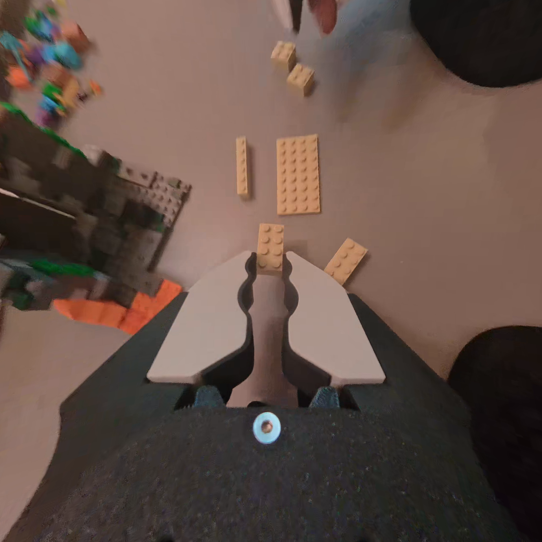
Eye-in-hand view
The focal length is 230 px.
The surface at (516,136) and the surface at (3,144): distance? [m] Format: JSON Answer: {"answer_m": 0.339}
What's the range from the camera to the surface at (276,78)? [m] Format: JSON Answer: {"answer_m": 0.197}
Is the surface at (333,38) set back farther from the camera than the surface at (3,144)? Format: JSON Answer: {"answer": true}
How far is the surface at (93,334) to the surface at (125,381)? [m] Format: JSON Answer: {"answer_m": 0.166}
